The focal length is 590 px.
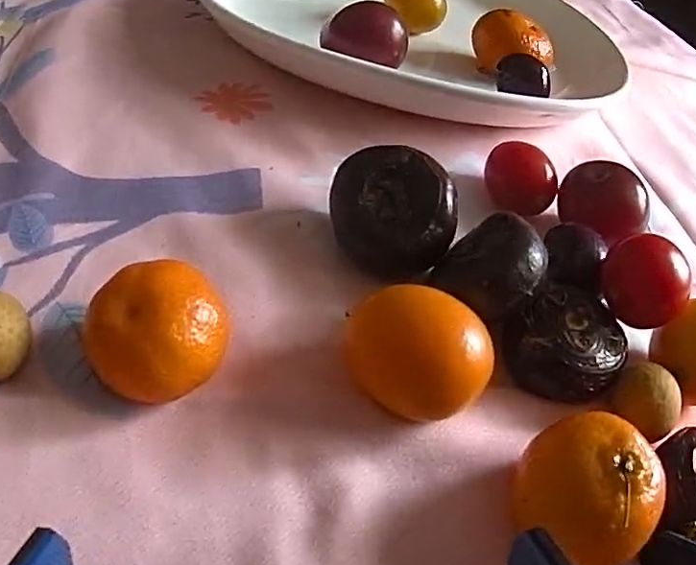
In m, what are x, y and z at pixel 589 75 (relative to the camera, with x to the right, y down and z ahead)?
(0.147, -0.129, 0.323)

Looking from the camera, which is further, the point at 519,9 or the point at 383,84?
the point at 519,9

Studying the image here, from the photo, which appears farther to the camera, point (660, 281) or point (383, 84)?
point (383, 84)

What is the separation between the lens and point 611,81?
0.30 m

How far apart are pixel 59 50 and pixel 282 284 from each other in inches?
7.63

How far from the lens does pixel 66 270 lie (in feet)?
0.58

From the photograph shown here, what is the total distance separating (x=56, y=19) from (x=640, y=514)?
1.171 ft

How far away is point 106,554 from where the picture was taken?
12.0 centimetres

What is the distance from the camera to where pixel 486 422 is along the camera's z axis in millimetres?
166

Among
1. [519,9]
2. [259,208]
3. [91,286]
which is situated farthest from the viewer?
[519,9]

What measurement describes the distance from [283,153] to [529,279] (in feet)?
0.38

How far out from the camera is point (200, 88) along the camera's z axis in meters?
0.26

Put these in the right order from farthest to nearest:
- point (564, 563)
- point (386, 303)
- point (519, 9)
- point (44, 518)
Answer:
point (519, 9) → point (386, 303) → point (44, 518) → point (564, 563)

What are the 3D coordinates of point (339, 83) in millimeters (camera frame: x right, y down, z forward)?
(-2, -87, 248)

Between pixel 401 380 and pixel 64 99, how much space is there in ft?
0.66

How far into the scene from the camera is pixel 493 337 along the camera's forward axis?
7.13 inches

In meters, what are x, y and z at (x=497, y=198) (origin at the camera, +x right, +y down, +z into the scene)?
(0.060, -0.035, 0.233)

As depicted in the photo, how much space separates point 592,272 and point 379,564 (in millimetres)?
120

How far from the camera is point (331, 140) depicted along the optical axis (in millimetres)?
247

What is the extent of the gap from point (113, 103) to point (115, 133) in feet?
0.08

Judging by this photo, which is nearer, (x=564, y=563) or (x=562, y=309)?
(x=564, y=563)

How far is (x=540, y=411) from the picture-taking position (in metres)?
0.17

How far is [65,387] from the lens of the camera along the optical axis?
149 mm
